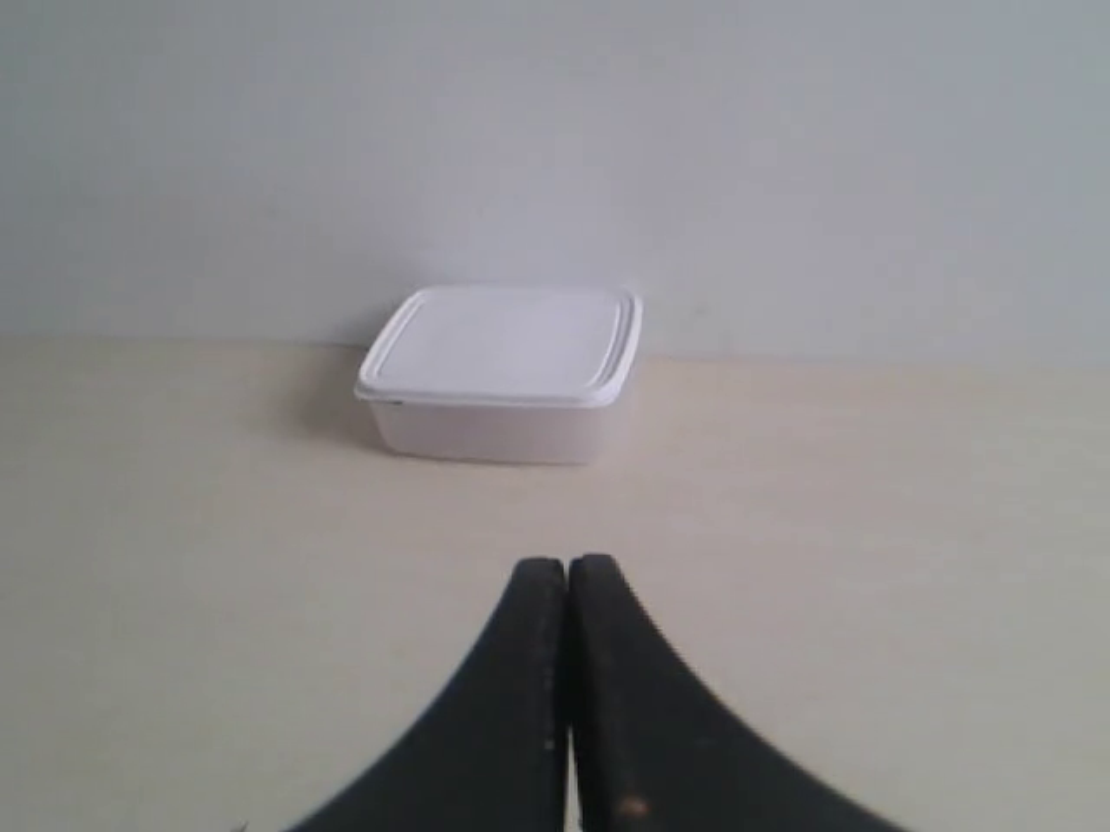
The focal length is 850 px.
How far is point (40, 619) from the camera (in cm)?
53.4
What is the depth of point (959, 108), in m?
0.51
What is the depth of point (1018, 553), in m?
0.48
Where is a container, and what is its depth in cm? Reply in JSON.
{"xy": [505, 368], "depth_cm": 57.2}
